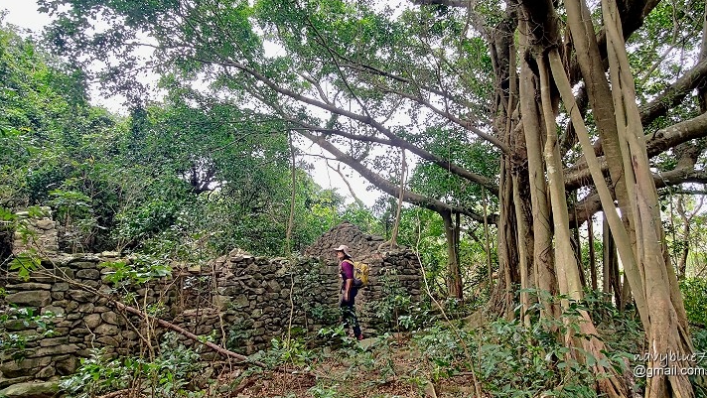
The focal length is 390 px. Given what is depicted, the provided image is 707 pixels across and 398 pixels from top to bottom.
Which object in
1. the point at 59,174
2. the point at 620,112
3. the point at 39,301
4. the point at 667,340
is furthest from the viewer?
the point at 59,174

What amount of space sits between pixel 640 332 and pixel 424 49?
16.8 ft

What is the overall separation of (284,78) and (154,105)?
3380 millimetres

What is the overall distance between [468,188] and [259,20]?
5152mm

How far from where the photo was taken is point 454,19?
20.0ft

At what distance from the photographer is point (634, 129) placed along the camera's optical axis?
8.41 feet

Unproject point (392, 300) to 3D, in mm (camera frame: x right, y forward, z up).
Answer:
(613, 5931, -1568)

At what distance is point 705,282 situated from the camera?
7.36 m

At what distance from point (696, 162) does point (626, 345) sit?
190 inches

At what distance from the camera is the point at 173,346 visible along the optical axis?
3.82 m

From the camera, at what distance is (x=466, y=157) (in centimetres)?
668

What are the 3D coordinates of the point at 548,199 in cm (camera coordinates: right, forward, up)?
(195, 379, -1)

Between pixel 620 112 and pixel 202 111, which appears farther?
pixel 202 111

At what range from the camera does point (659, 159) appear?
21.0 feet

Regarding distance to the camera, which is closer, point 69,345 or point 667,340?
point 667,340

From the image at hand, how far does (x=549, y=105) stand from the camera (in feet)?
11.7

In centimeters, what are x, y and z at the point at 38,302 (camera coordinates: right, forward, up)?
(-338, 420, -111)

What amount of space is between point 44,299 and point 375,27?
5.92 m

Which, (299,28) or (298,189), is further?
(298,189)

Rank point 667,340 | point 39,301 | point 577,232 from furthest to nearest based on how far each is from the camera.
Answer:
point 577,232
point 39,301
point 667,340

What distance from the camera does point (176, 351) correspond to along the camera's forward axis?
10.3 ft

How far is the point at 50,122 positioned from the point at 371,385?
9.18 m

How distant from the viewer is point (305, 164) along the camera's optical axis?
9983 mm
